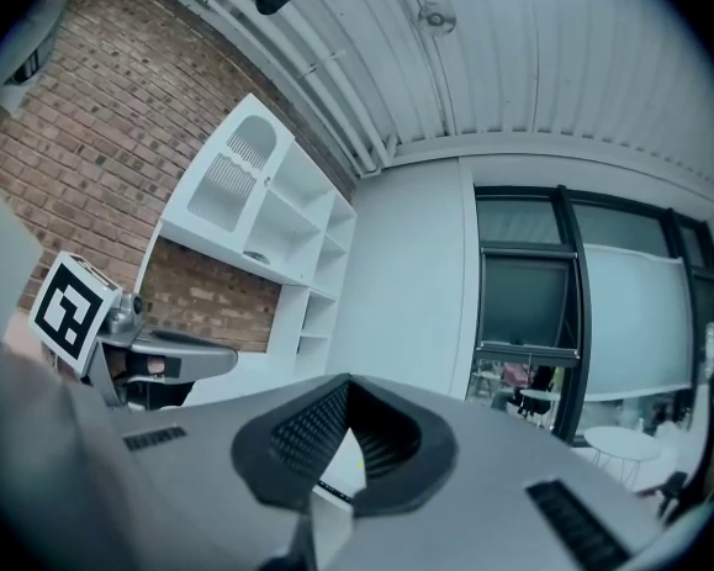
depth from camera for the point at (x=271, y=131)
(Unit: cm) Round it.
About 63 centimeters
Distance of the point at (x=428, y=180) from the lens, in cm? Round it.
About 144 centimeters
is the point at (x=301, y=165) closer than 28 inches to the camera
No
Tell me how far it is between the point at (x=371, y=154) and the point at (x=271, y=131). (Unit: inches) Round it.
About 45 inches
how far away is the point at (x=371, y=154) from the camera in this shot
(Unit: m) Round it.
About 1.50 meters
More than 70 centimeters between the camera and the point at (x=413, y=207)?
Yes
